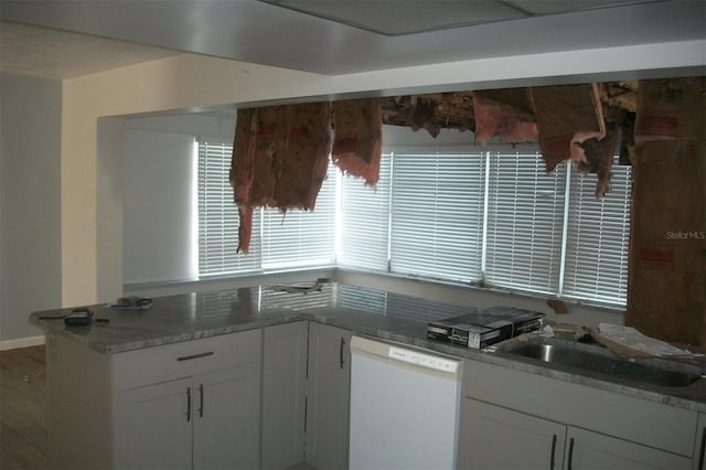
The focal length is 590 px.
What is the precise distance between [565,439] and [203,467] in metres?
1.71

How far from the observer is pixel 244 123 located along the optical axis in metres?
3.87

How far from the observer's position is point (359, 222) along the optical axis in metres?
7.16

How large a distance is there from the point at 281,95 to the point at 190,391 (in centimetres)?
165

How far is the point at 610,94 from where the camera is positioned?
9.95ft

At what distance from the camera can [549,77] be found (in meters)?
2.42

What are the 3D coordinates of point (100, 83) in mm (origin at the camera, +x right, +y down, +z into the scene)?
(-2091, -1258, 4906)

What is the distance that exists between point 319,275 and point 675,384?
4980 mm

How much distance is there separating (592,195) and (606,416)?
3335 millimetres

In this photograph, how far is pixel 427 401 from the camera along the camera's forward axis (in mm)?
2756

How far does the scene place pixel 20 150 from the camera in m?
5.48

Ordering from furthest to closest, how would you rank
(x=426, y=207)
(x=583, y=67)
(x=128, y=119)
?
1. (x=426, y=207)
2. (x=128, y=119)
3. (x=583, y=67)

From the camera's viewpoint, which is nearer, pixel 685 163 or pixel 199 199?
pixel 685 163

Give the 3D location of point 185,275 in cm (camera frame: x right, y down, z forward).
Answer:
(-167, 40, 593)

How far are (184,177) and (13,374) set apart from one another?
2.27m

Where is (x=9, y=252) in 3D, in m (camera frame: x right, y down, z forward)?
(-3.19, 0.16, 5.49)

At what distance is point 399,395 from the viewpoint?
2865mm

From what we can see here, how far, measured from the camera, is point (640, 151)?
2.58 m

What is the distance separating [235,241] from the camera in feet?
20.6

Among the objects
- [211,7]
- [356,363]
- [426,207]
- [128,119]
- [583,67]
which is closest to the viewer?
[211,7]

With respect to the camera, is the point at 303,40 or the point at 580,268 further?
the point at 580,268

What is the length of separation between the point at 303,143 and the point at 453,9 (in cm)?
182

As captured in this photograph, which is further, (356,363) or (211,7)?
(356,363)
